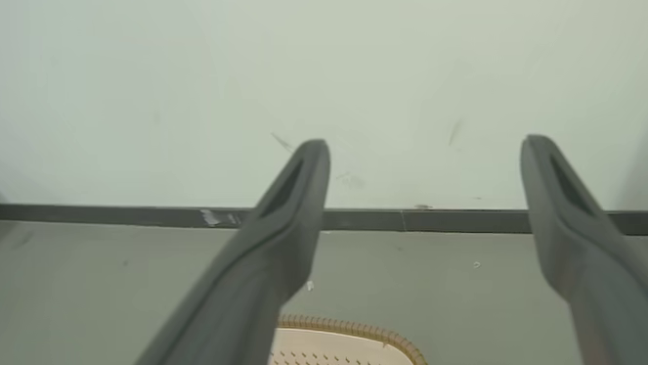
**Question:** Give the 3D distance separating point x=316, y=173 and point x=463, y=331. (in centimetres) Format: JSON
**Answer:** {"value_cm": 57.5}

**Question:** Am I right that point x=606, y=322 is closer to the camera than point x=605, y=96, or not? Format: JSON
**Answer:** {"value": true}

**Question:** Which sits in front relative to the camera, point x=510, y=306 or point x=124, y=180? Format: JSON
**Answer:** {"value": "point x=510, y=306"}

